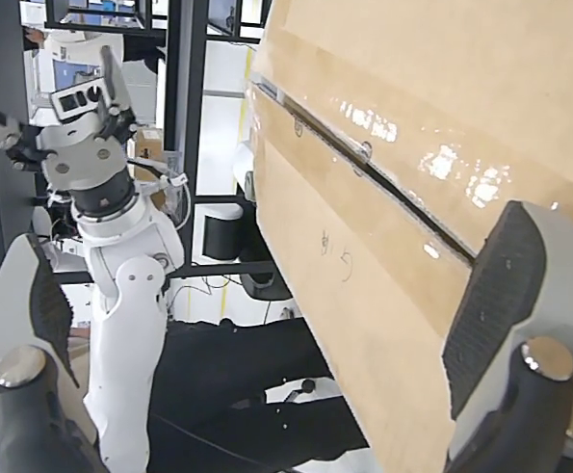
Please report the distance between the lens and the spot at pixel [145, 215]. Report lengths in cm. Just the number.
49.4
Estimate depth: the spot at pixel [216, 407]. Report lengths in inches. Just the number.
38.8
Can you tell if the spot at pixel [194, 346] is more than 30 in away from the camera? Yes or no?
yes
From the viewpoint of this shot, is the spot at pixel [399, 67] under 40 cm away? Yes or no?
yes
